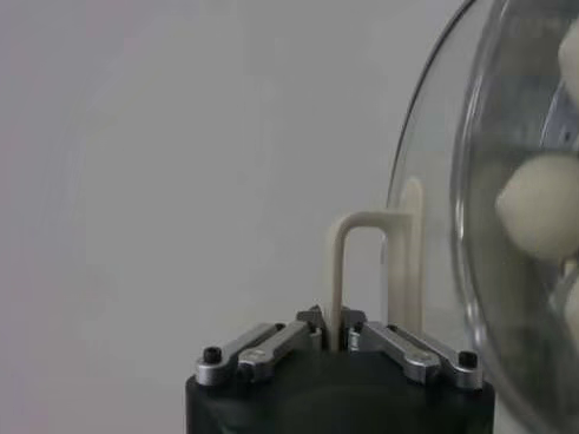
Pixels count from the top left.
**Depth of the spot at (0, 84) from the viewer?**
Approximately 21.3 inches

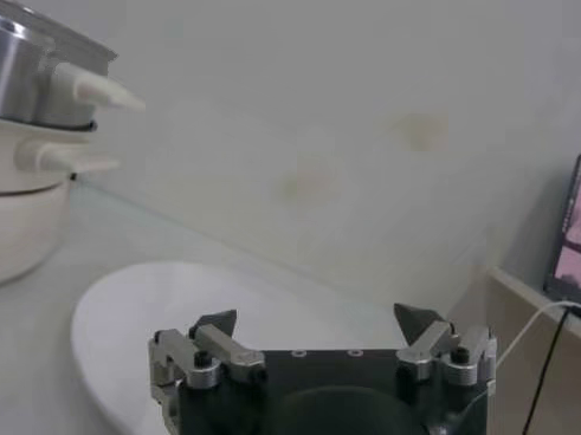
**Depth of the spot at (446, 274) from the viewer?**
Approximately 29.3 inches

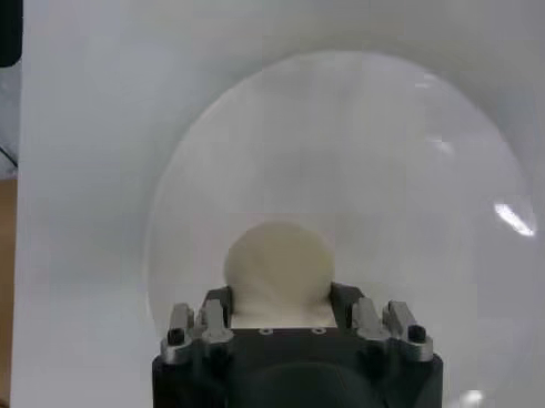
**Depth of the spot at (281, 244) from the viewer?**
Approximately 8.9 inches

